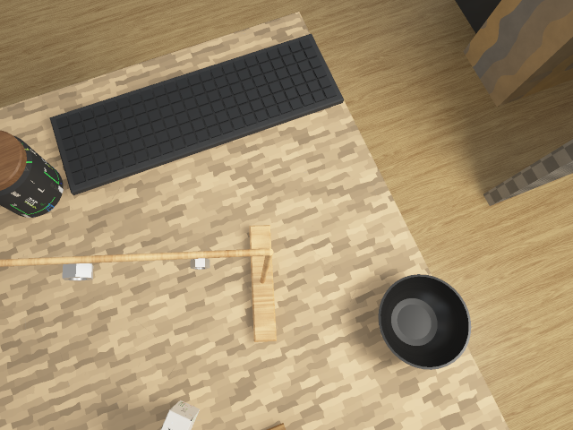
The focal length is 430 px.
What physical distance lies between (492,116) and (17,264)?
1439 mm

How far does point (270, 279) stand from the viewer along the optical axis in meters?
0.599

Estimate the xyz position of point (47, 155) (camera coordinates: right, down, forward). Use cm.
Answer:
(-36.2, -9.0, 63.3)

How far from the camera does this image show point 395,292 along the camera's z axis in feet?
1.976

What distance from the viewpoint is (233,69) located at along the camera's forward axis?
679mm

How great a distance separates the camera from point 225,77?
678 millimetres

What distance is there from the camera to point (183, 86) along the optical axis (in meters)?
0.664

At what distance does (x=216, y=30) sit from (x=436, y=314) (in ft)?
3.974

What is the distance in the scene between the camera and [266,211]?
63.8cm

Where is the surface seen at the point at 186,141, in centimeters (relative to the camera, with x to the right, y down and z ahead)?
(-14.9, -11.0, 64.0)

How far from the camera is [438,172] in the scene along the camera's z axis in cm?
137.0

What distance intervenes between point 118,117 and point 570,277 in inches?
51.25

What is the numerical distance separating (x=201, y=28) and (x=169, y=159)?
98.4 centimetres

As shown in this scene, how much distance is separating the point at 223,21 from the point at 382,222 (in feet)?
3.638

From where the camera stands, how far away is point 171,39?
1.424 m

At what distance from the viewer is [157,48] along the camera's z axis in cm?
141.0

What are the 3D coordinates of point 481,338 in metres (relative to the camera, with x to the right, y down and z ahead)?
(0.534, 0.339, 1.242)
